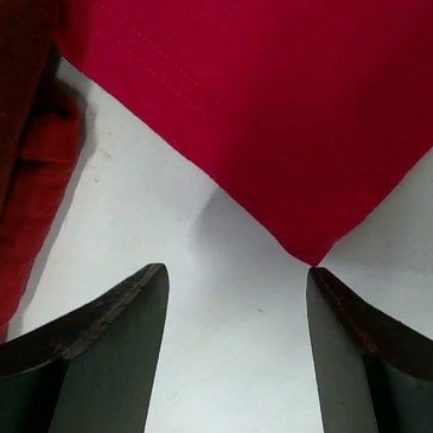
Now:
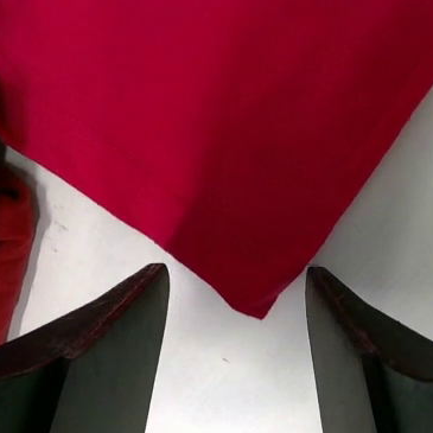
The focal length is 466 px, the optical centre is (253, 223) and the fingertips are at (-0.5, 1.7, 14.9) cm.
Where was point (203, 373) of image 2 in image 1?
[234, 324]
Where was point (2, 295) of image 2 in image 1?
[36, 223]
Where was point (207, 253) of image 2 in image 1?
[261, 193]
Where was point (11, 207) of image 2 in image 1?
[59, 126]
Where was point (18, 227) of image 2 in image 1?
[64, 149]
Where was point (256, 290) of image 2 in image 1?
[312, 234]
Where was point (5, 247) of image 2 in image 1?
[47, 170]
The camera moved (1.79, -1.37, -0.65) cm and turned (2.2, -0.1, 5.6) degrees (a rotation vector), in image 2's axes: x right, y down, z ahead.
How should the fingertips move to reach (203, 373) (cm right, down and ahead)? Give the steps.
Match in image 1: (234, 324)
Lens distortion: small
Corrected for the turn = (234, 324) rotated by (-2.2, 0.1, -5.6) degrees = (246, 344)
Parallax in x = 246 - 203 = 43 px
Pixels from centre = 246 - 253 = -7 px
Depth = (focal length · move right - pixels from centre · move ahead) / parallax = (466 · 1.79 - (-7) · (-0.65)) / 43 = (834.14 - 4.55) / 43 = 829.59 / 43 = 19.3 cm
Right of the camera = (x - centre x) · depth / focal length = (203 - 253) · 19.3 / 466 = -2.1 cm
Down from the camera = (y - centre y) · depth / focal length = (373 - 223) · 19.3 / 466 = 6.2 cm
Offset = (right, down, depth) - fingertips = (-2.1, 6.2, 19.3) - (-0.5, 1.7, 14.9) = (-1.6, 4.5, 4.4) cm
Would the fingertips close on that exact spot? no
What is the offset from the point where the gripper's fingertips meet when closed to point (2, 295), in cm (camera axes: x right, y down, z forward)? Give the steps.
Match in image 1: (36, 223)
Lens distortion: small
Corrected for the turn = (36, 223) rotated by (-2.2, 0.1, -5.6) degrees = (39, 262)
Parallax in x = 39 - 2 = 37 px
Pixels from centre = 39 - 253 = -214 px
Depth = (focal length · move right - pixels from centre · move ahead) / parallax = (466 · 1.79 - (-214) · (-0.65)) / 37 = (834.14 - 139.1) / 37 = 695.04 / 37 = 18.8 cm
Right of the camera ≈ -10.3 cm
Down from the camera ≈ 3.0 cm
Offset = (right, down, depth) - fingertips = (-10.3, 3.0, 18.8) - (-0.5, 1.7, 14.9) = (-9.8, 1.3, 3.9) cm
Would the fingertips close on that exact spot? no
